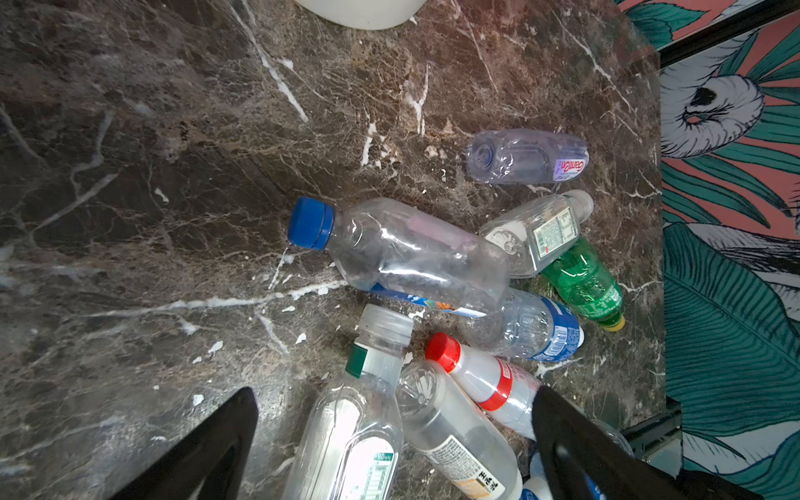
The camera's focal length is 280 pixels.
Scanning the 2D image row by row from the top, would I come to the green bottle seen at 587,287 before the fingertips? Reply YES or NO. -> YES.
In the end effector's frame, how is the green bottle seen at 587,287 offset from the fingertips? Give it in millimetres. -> In the gripper's own frame, the offset from the fingertips to the green bottle seen at 587,287 is 233 mm to the right, 105 mm down and 208 mm forward.
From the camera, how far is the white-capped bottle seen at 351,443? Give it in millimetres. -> I'd say 173 mm.
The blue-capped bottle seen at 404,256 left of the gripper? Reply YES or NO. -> NO
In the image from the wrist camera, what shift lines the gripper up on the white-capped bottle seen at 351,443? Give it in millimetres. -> It needs 24 mm to the left and 94 mm down.
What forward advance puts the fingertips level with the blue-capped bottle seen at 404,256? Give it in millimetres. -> About 102 mm along the axis.
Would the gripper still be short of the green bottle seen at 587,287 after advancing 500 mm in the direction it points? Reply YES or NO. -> NO
